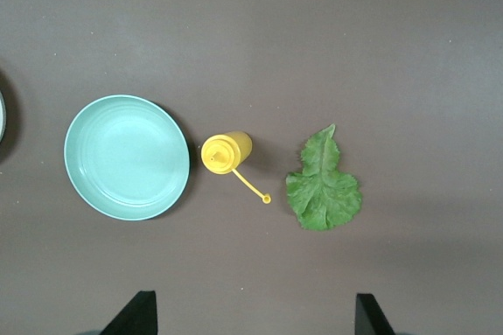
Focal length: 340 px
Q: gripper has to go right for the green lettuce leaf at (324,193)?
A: yes
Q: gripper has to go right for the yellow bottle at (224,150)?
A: no
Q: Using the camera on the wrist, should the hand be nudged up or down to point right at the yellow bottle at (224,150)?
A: up
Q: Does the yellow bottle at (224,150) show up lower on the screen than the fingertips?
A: no
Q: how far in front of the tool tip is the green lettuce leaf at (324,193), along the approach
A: about 0.382 meters
